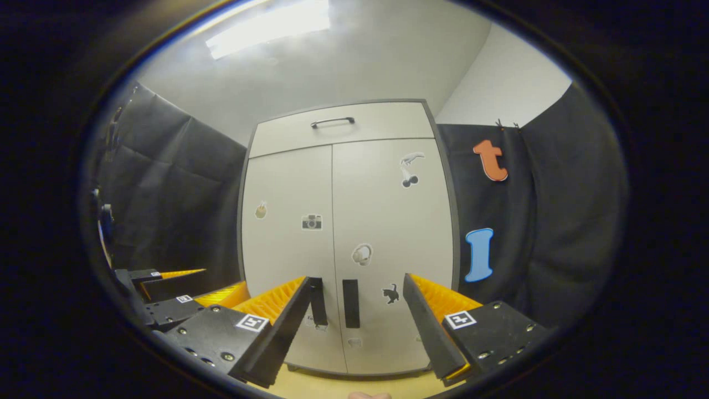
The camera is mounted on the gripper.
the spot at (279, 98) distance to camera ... 4.7 feet
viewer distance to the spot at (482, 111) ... 4.1 feet
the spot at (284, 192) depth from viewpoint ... 1.3 feet
